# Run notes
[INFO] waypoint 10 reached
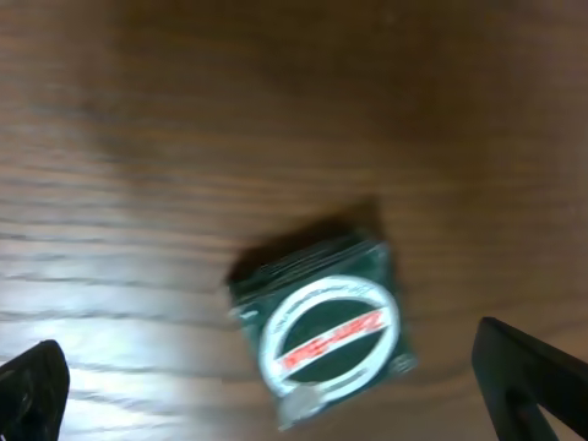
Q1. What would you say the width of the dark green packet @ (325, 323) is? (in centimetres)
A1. 6.0cm.

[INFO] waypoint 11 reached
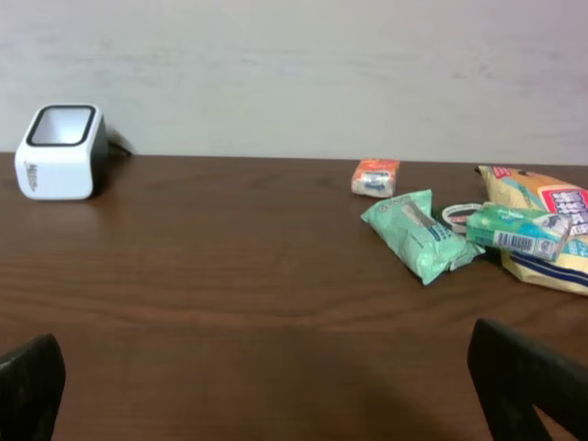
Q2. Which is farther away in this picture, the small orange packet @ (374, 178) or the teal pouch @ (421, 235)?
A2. The small orange packet.

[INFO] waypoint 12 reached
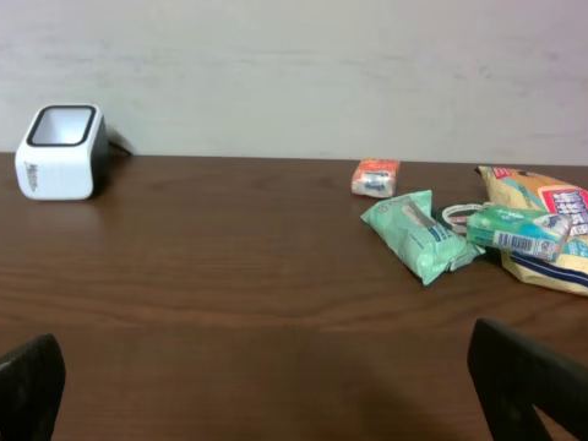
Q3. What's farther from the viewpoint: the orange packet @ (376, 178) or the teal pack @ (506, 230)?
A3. The orange packet.

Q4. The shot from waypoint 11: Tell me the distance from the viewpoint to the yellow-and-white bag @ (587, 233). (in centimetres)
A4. 37.6cm.

